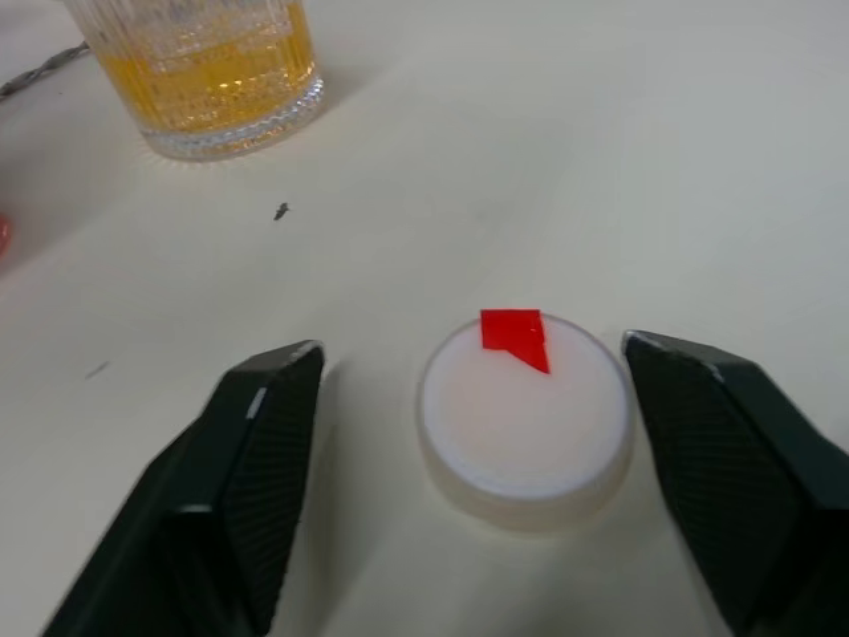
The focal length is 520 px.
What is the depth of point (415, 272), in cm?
12.3
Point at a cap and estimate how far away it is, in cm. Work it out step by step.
Location: (524, 413)
Opposite edges: (525, 309), (525, 531)
Apparent span = 531 - 309 = 222 px
Actual span ≈ 3.9 cm
Distance from the camera = focal length · actual span / apparent span = 520 · 3.9 / 222 = 9.1 cm
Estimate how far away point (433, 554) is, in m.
0.083
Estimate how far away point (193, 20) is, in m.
0.144
